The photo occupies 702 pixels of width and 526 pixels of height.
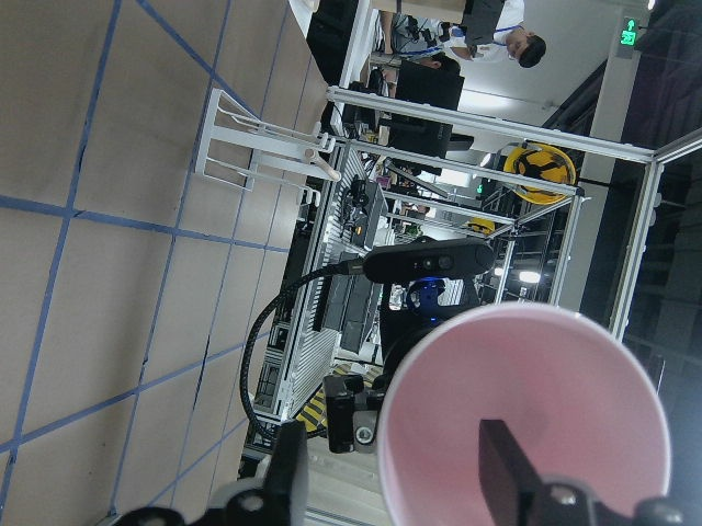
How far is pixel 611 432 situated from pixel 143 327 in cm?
66.0

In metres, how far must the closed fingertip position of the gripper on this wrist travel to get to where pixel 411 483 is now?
0.047

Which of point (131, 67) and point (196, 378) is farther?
point (196, 378)

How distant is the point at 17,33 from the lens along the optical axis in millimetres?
401

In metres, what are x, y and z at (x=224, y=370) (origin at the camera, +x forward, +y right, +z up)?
(1.122, -0.286, -0.234)

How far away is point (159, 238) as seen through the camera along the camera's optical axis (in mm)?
704

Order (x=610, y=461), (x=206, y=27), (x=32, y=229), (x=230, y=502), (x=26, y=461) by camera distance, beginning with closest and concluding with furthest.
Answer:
(x=230, y=502) < (x=610, y=461) < (x=32, y=229) < (x=26, y=461) < (x=206, y=27)

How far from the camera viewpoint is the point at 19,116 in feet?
1.386

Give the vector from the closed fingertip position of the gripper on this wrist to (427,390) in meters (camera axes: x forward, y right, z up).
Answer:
(0.061, 0.019, 0.003)

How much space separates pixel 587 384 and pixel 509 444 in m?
0.073

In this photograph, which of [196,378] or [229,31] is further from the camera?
[196,378]

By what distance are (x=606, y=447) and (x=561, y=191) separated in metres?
1.925

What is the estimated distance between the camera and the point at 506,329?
0.209 meters

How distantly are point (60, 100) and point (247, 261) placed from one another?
25.76 inches

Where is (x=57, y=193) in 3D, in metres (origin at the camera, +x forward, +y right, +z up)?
(0.489, -0.285, 0.069)

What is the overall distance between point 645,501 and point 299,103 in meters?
1.201

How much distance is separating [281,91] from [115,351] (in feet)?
2.083

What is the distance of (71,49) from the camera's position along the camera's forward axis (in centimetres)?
46.2

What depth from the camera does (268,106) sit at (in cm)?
100.3

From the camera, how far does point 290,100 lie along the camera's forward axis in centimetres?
112.7

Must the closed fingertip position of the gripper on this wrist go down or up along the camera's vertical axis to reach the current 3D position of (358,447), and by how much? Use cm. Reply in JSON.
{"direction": "down", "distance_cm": 2.8}

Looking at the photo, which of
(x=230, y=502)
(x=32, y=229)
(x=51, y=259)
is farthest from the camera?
(x=51, y=259)

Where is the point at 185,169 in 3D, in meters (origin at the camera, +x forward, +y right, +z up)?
(0.732, -0.242, 0.138)

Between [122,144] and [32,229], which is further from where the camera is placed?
[122,144]

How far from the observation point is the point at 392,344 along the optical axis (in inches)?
13.23

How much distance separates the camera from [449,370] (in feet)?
0.727

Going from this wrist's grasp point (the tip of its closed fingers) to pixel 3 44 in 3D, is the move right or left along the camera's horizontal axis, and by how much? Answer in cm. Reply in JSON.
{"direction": "left", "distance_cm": 28.4}
